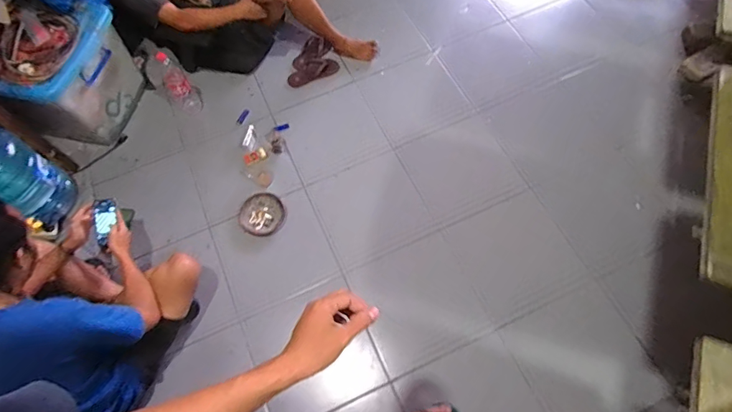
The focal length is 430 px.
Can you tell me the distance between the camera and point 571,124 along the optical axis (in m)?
1.807

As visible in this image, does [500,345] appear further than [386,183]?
No

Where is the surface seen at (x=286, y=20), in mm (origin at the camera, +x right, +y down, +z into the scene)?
(-351, -821, 1895)

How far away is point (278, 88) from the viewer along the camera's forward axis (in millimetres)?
1973

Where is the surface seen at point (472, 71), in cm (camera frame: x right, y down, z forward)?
(48.5, -61.2, 194.9)

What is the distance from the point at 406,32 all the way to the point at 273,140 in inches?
34.16

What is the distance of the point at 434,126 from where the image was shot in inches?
72.18

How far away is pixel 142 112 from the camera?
1.886m

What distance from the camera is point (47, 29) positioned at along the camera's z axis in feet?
5.169

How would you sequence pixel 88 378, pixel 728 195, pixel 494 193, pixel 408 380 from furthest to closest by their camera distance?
pixel 494 193 > pixel 408 380 > pixel 88 378 > pixel 728 195

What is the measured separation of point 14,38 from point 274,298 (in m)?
1.326

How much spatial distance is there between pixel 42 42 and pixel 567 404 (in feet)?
7.162

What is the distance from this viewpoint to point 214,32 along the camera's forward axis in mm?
1810

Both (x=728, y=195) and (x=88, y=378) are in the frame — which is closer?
(x=728, y=195)

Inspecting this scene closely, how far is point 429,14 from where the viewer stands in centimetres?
217.2

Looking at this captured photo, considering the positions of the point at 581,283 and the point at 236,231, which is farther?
the point at 236,231

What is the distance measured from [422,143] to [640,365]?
42.75 inches

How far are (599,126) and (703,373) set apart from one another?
4.808 feet

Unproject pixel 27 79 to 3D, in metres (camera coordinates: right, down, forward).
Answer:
(-1.185, -0.444, 1.502)

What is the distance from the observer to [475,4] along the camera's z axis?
2.130 m

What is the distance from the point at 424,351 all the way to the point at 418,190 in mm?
605

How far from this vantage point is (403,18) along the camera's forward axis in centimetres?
216.8

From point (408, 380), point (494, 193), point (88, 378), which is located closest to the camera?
point (88, 378)
